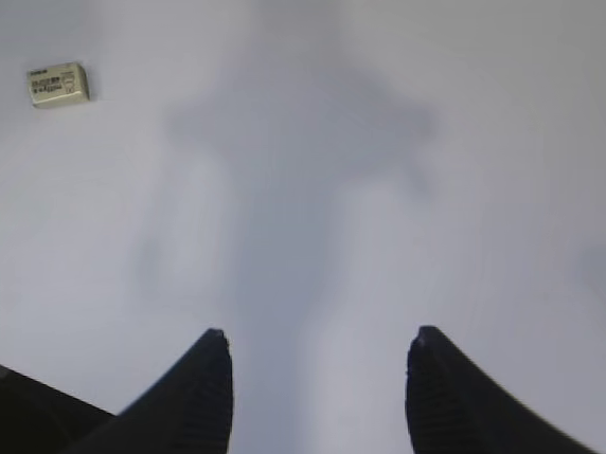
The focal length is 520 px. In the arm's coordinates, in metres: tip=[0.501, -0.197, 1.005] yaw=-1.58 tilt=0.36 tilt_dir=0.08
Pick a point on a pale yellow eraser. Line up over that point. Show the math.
Pale yellow eraser: pixel (60, 85)
Going straight down, the gripper lands at: (319, 251)
Error right in the image ≈ -0.160 m
Error up in the image ≈ 0.104 m
Image right, in the arm's axes = (cos(yaw), sin(yaw)) = (cos(-1.58), sin(-1.58)) = (-0.009, -1.000)
Image up, in the arm's axes = (-sin(yaw), cos(yaw)) = (1.000, -0.009)
Move = error right × image right + error up × image up = -0.160 × (-0.009, -1.000) + 0.104 × (1.000, -0.009) = (0.105, 0.159) m
New position = tip + move = (0.501, -0.197) + (0.105, 0.159) = (0.606, -0.038) m
Length of the move = √(0.105² + 0.159²) = 0.191 m
Lined up before the move (within 0.02 m)? 0.191 ≥ 0.02, so no
